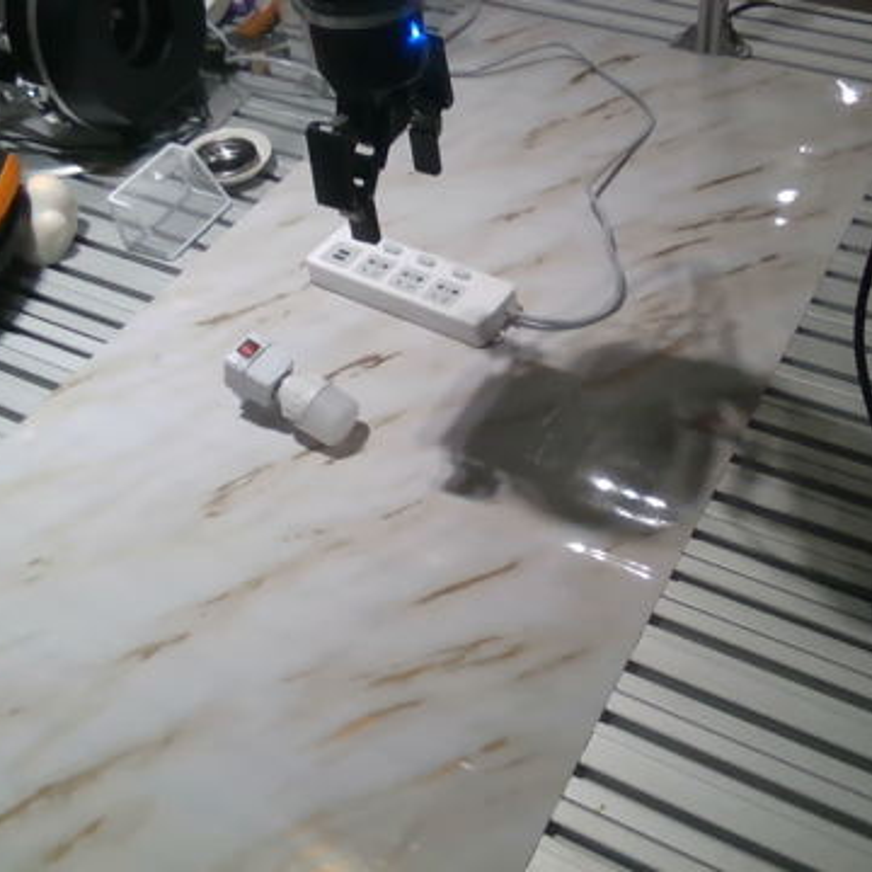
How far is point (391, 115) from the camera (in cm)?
76.0
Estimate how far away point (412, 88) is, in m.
0.78
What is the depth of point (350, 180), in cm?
75.1
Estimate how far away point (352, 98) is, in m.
0.74
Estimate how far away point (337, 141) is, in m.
0.73
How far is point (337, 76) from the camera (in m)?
0.73
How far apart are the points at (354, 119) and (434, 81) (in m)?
0.10
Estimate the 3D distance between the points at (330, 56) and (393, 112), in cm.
5.9
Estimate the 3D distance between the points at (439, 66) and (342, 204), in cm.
13.8
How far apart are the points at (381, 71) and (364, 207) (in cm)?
10.2
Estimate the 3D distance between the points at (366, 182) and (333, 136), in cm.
5.0
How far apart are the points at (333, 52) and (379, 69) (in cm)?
3.1
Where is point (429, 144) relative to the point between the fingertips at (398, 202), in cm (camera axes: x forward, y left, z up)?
0.3, -2.4, 4.5
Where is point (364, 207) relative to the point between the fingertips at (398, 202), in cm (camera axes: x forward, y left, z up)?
-5.4, 1.7, -1.5
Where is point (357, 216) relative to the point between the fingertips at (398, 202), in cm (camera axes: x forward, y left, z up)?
-5.4, 2.2, -2.2
